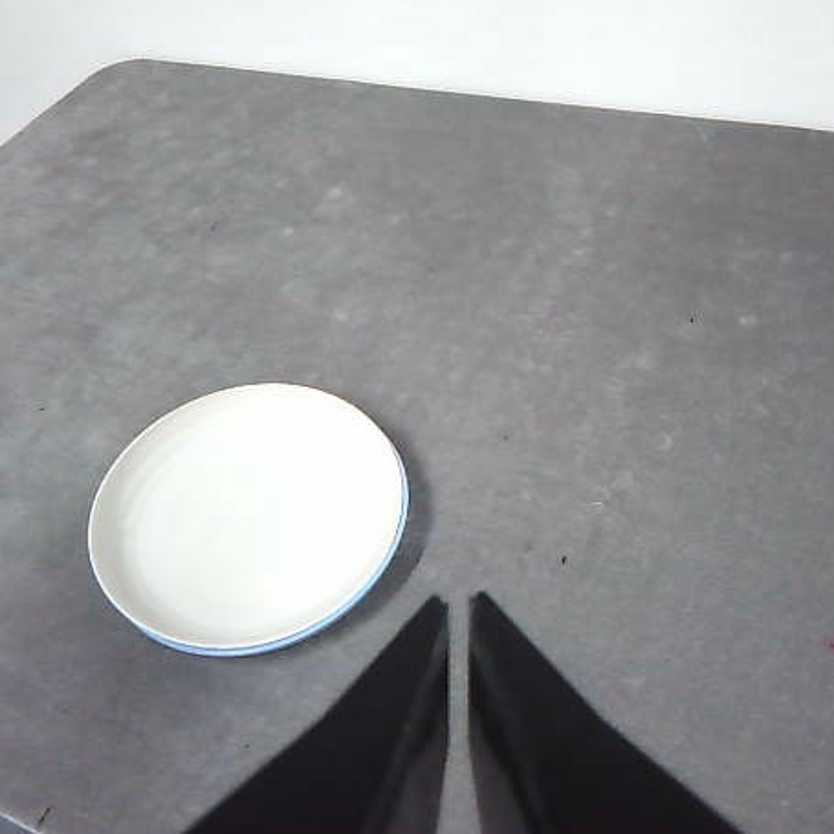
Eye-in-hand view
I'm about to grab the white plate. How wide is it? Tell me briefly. 0.197 m or so.
